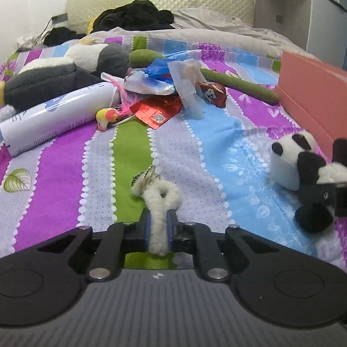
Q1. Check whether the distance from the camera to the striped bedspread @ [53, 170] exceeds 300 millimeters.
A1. no

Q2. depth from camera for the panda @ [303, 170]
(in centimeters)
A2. 15.7 centimeters

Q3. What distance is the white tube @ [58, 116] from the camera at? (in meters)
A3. 0.249 meters

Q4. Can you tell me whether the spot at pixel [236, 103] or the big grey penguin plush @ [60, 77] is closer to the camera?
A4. the big grey penguin plush @ [60, 77]

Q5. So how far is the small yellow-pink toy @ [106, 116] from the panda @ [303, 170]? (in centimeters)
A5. 26.5 centimeters

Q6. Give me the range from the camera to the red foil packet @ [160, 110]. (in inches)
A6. 12.0 inches

